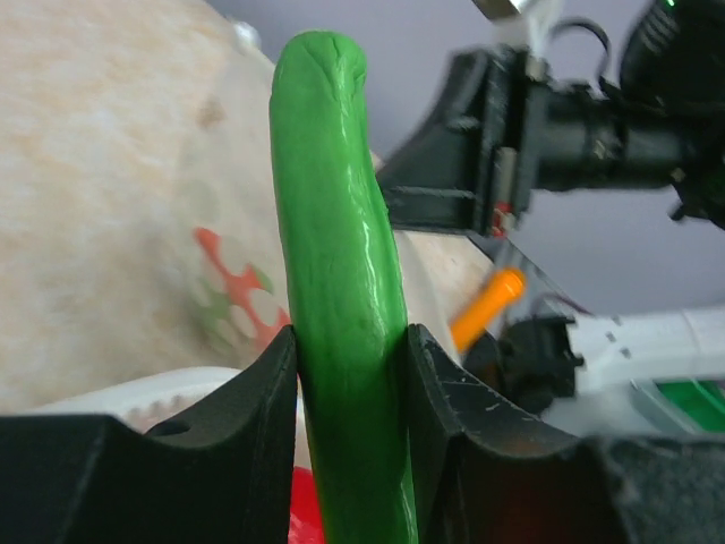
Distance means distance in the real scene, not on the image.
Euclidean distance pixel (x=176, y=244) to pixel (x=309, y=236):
15.5 inches
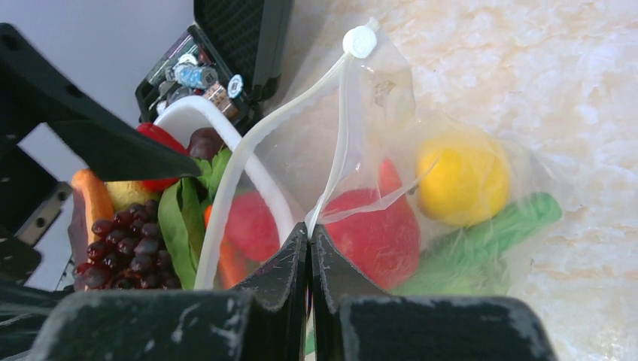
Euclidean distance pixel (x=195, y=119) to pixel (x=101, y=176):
10.1 inches
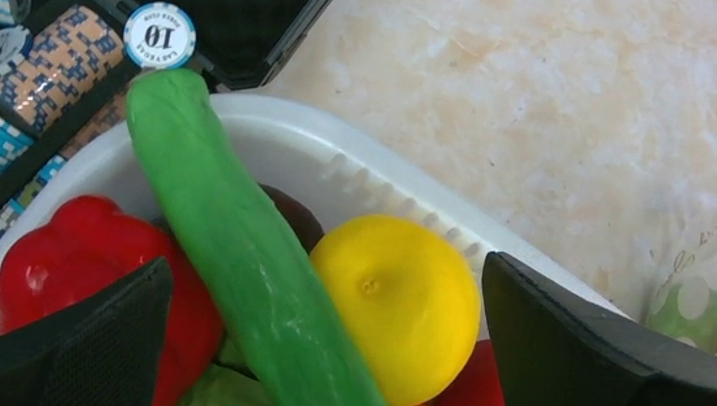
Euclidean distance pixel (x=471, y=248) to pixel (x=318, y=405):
4.2 inches
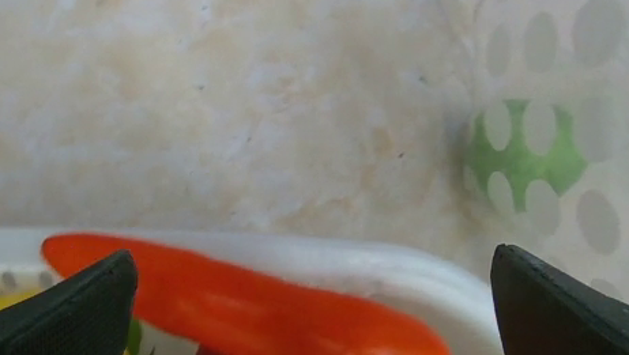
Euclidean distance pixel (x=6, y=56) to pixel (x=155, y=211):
5.2 inches
